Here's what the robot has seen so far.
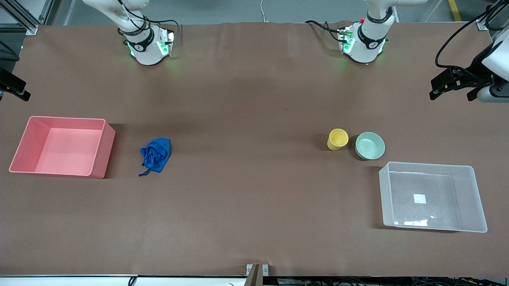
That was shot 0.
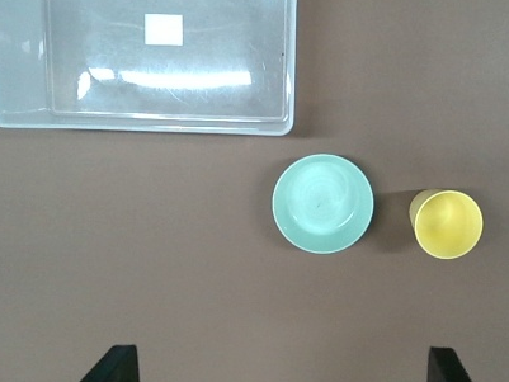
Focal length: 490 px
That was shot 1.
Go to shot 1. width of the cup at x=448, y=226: 8.2 centimeters
